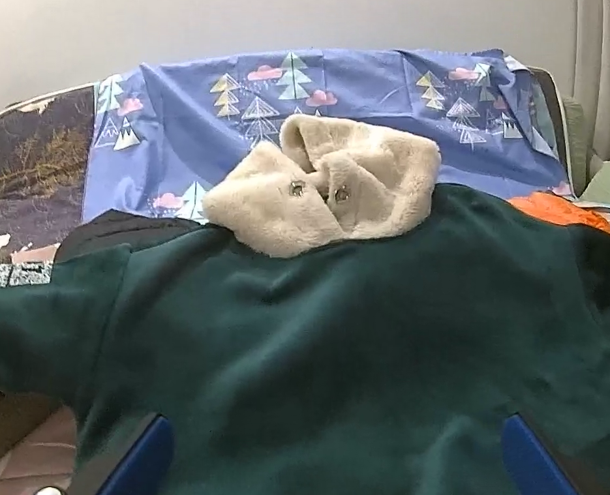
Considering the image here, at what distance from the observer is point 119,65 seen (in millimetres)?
1201

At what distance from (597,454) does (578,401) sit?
62 mm

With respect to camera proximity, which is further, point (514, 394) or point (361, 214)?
point (361, 214)

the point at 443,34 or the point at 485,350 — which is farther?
the point at 443,34

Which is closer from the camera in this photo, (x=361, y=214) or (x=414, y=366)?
(x=414, y=366)

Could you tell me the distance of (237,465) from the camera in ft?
0.859

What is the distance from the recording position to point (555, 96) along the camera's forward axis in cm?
119.2

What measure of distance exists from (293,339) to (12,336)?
25.0cm

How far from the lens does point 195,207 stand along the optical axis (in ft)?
3.474

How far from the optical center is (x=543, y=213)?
0.529 metres

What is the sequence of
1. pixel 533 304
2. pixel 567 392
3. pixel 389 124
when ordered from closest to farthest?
pixel 567 392 → pixel 533 304 → pixel 389 124

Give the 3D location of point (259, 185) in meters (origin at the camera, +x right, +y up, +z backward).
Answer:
(-0.049, 0.067, -0.429)

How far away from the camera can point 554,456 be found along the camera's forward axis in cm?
7.4

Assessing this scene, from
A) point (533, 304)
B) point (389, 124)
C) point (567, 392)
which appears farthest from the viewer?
point (389, 124)

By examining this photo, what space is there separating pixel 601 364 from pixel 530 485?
1.041ft

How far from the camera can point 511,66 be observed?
3.811ft

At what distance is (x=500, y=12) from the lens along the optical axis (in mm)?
1275

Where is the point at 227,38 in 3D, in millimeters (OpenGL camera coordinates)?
(-274, 722, -1228)

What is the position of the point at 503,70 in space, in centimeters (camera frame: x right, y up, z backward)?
(65.0, 63.0, -115.3)

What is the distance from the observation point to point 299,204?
406 millimetres

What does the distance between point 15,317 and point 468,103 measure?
1.268 meters

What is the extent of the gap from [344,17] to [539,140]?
786 millimetres

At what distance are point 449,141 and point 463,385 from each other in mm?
981
